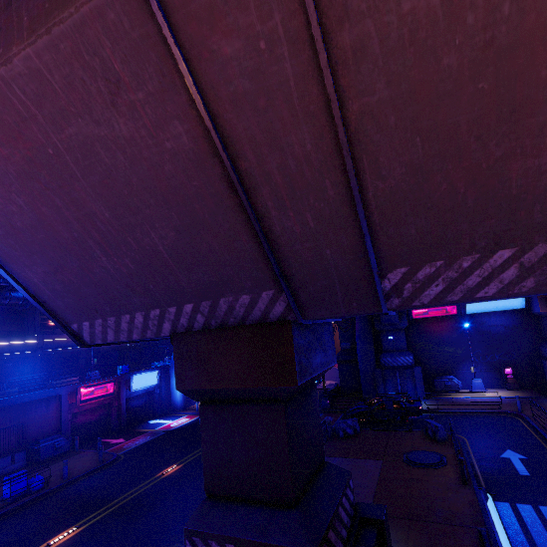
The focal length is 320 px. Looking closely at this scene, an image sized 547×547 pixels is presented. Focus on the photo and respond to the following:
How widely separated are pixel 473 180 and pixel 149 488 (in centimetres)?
1965

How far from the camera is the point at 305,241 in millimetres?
4610

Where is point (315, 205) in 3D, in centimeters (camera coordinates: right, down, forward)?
(55, -88, 424)

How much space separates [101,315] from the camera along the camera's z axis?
691cm

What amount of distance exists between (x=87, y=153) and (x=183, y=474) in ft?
60.8

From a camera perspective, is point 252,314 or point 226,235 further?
point 252,314

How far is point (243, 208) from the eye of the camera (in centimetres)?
451

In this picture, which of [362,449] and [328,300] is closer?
[328,300]

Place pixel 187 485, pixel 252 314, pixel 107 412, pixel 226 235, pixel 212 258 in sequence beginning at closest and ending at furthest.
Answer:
pixel 226 235, pixel 212 258, pixel 252 314, pixel 187 485, pixel 107 412

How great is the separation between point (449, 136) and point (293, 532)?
252 inches

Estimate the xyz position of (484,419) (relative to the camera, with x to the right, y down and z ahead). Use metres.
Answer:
(14.34, 9.97, 21.18)

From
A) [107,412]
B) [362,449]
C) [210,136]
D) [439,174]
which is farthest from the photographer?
[107,412]

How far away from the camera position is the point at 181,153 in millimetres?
4213

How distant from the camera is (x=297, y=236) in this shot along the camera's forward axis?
181 inches

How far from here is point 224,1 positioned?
317 centimetres

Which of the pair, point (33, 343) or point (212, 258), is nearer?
point (212, 258)

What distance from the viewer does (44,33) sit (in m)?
3.72

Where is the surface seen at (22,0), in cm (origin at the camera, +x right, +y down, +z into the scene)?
(-302, -327, 398)

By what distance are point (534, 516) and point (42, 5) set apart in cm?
1817

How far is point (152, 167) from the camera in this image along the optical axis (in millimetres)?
4434

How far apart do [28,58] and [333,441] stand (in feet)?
70.6

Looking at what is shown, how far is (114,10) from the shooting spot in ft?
11.2

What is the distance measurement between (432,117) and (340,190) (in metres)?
1.21
